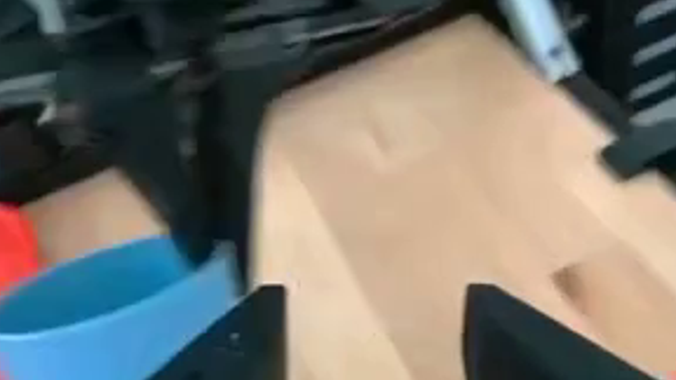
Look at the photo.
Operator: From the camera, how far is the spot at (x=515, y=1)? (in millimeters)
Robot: 535 millimeters or so.
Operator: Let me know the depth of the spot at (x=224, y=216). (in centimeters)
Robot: Maybe 23.7 centimeters.
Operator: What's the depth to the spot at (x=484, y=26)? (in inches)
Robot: 23.0 inches or so.
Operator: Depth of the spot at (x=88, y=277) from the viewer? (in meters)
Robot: Around 0.247 meters.
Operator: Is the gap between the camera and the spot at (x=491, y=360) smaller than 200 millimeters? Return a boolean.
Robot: True
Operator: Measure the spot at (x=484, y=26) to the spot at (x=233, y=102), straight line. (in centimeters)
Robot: About 39.3 centimeters apart.
